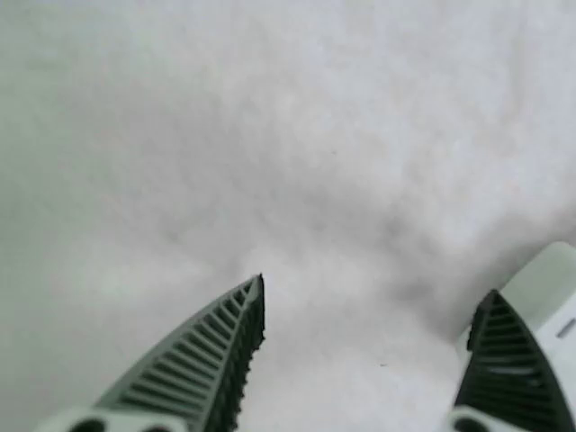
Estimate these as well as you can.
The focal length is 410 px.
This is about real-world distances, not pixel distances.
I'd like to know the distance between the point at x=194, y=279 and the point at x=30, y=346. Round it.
3 inches
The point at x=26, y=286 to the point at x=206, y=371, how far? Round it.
3 inches
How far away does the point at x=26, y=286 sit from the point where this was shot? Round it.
5 inches
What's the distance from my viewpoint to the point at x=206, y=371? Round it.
3 inches
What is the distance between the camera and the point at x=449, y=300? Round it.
5 inches
